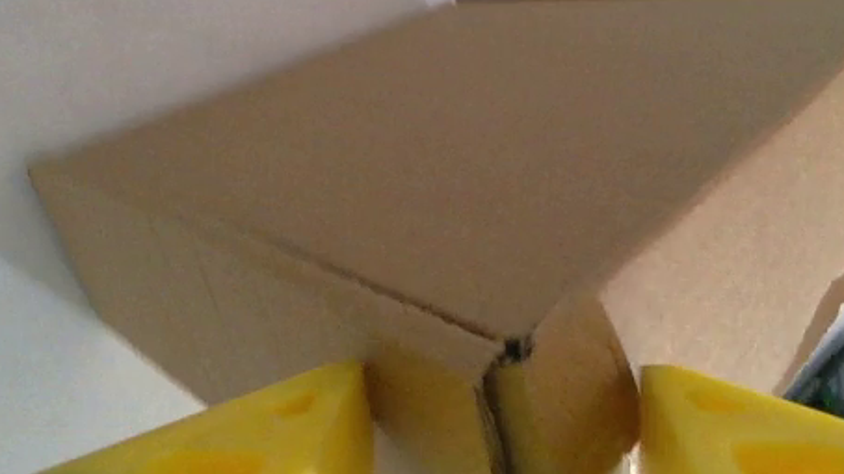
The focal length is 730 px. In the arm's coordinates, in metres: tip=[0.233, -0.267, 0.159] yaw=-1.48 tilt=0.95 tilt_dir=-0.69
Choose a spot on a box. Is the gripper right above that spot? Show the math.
Box: at (502, 201)
Spot straight below the gripper: (502, 403)
Offset right in the picture ≈ 0.009 m
Offset up in the picture ≈ 0.026 m
Picture right, in the arm's axes = (cos(yaw), sin(yaw)) = (cos(-1.48), sin(-1.48)) = (0.091, -0.996)
Picture up, in the arm's axes = (-sin(yaw), cos(yaw)) = (0.996, 0.091)
Move = offset right * picture right + offset up * picture up = 0.009 * (0.091, -0.996) + 0.026 * (0.996, 0.091) = (0.027, -0.007) m
Target = tip + move = (0.233, -0.267) + (0.027, -0.007) = (0.260, -0.274) m
Distance to move = sqrt(0.027^2 + (-0.007)^2) = 0.028 m
Lined up (within 0.02 m)? 0.028 >= 0.02, so no
